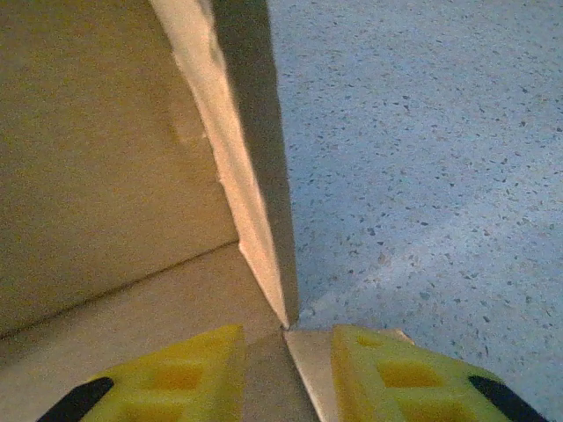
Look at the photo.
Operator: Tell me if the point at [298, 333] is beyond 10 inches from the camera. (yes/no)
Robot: no
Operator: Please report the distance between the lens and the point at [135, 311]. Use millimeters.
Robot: 164 millimeters
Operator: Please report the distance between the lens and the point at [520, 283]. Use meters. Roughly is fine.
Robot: 0.16 meters
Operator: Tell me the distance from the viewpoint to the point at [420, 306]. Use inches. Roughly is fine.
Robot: 6 inches
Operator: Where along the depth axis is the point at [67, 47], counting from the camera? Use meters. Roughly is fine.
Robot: 0.07 meters
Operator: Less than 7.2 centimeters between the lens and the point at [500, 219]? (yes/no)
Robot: no
